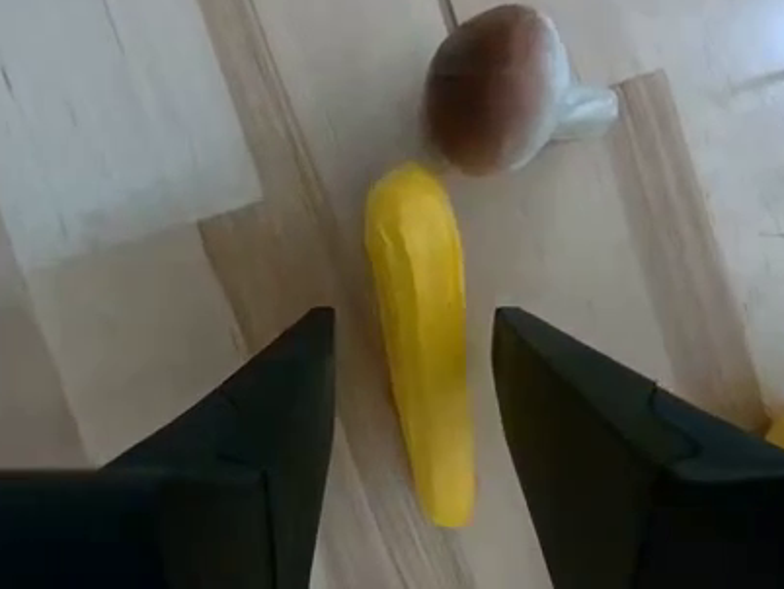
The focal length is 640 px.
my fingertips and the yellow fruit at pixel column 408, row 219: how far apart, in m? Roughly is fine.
Approx. 0.02 meters.
